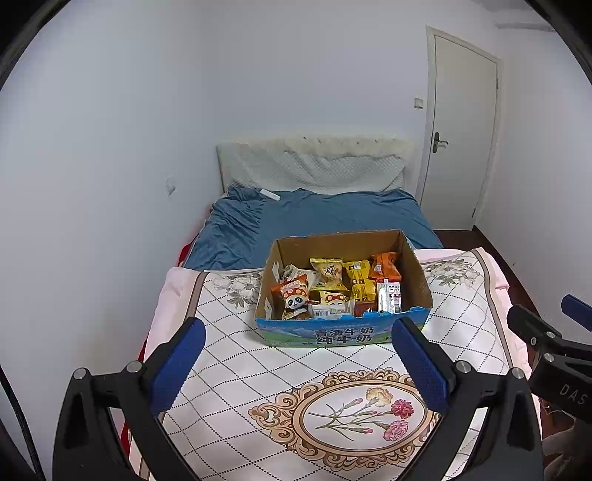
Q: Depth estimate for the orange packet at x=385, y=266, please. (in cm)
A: 49.5 cm
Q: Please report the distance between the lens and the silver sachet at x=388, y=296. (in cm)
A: 45.9 cm
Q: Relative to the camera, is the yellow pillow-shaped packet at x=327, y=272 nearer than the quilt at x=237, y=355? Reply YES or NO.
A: NO
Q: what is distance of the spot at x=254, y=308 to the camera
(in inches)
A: 20.7 in
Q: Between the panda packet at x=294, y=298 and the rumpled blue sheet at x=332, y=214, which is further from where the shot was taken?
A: the rumpled blue sheet
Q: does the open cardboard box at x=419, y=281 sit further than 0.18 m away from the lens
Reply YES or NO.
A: YES
